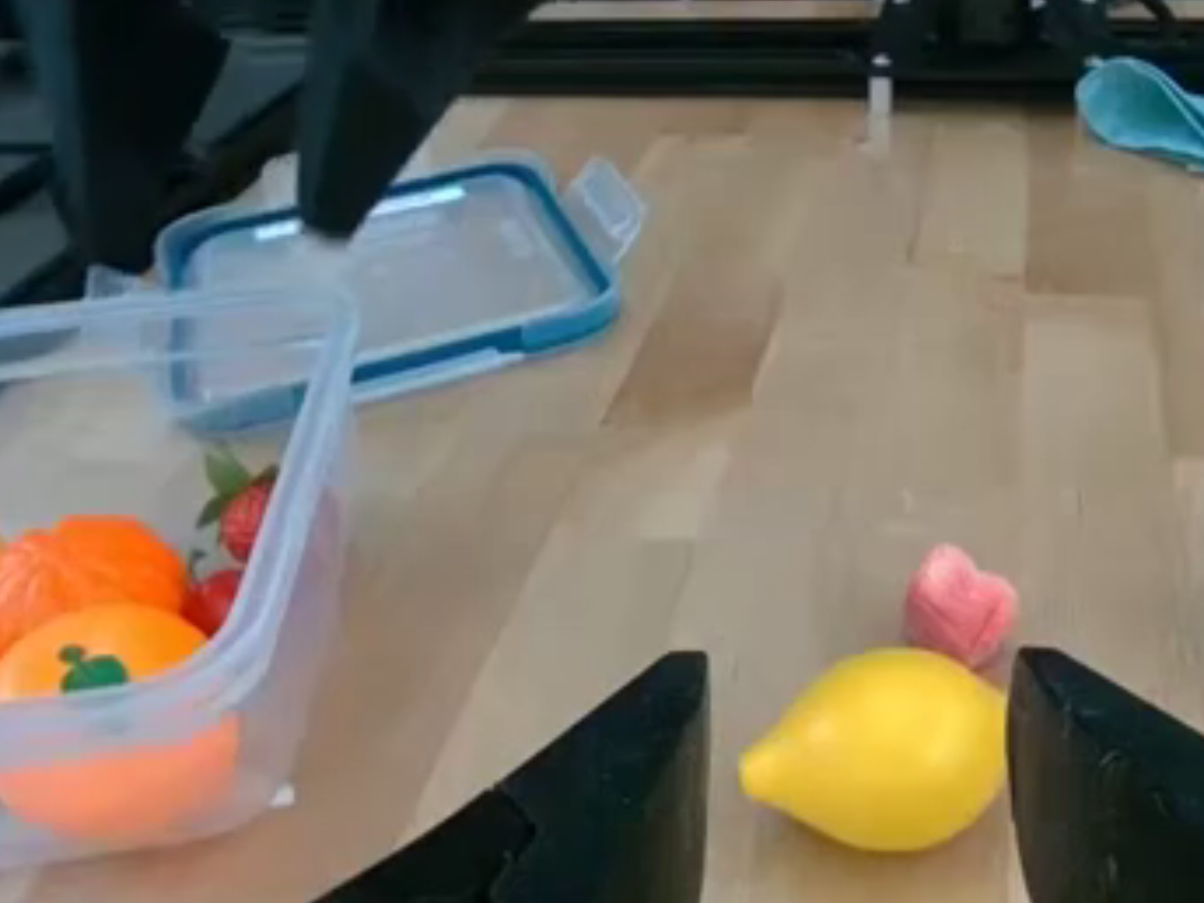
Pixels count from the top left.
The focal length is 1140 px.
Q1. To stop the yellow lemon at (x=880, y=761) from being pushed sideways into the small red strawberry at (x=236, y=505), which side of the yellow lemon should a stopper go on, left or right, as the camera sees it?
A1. left

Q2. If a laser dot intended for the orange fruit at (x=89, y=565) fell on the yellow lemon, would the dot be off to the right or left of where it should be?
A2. right

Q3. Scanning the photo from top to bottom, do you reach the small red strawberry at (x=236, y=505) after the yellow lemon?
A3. no

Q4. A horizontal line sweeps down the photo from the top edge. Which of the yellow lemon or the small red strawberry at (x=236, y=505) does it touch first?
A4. the small red strawberry

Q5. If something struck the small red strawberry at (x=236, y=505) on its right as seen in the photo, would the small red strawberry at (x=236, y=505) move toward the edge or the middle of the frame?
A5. the edge

